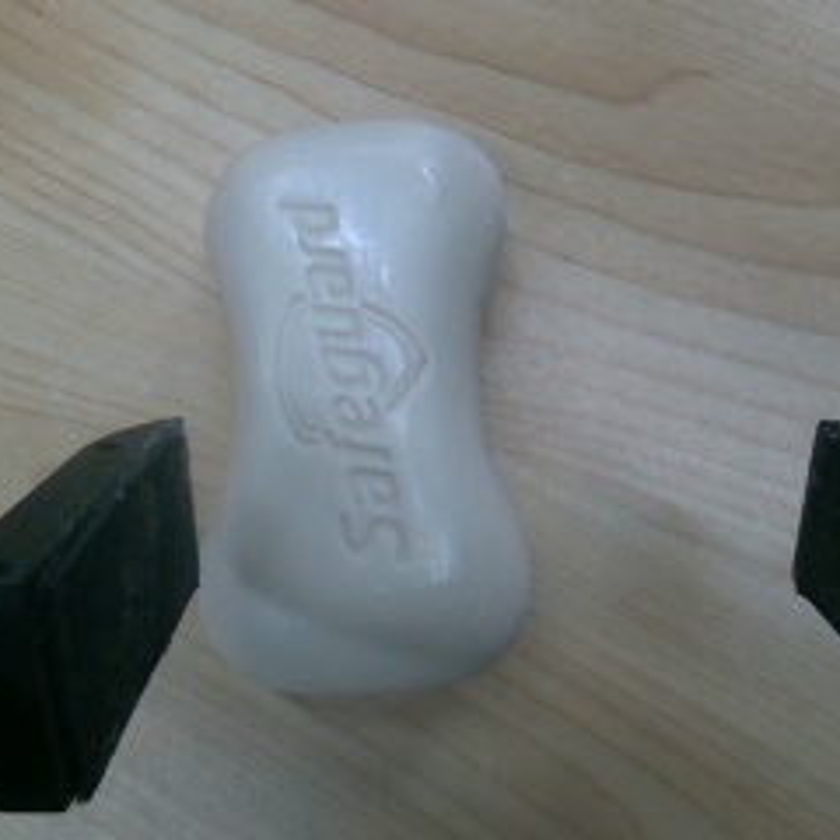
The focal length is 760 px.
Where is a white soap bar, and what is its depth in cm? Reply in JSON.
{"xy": [369, 568], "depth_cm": 10.5}
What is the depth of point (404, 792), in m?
0.13
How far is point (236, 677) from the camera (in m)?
0.13
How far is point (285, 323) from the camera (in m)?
0.11
